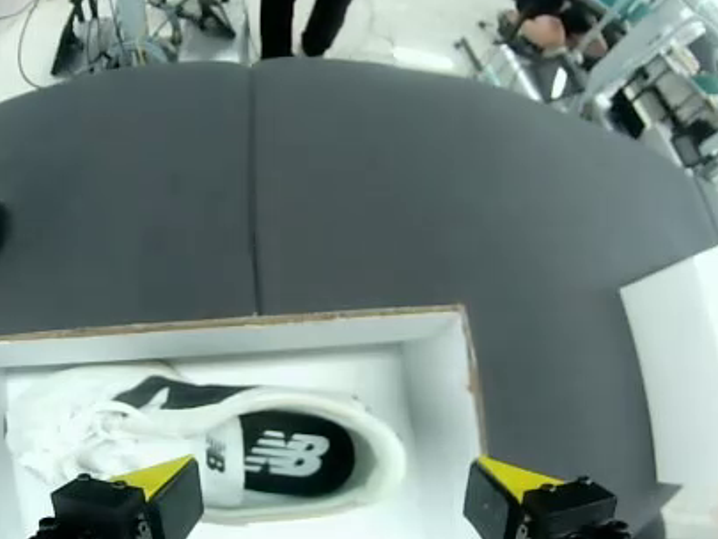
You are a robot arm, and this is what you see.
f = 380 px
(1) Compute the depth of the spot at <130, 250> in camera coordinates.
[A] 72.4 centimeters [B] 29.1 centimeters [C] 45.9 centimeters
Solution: B
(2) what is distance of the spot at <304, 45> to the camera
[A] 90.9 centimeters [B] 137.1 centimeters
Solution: B
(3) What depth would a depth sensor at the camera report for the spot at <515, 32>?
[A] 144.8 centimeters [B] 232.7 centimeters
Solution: A
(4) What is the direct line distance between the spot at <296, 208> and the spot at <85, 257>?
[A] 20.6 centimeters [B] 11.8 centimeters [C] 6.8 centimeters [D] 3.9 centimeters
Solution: A
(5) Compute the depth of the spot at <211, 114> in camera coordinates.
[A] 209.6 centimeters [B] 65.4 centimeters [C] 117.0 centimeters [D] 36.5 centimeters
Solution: D
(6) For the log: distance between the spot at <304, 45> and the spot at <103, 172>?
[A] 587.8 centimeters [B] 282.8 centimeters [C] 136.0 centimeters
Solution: C
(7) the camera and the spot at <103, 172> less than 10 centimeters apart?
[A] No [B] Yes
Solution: A
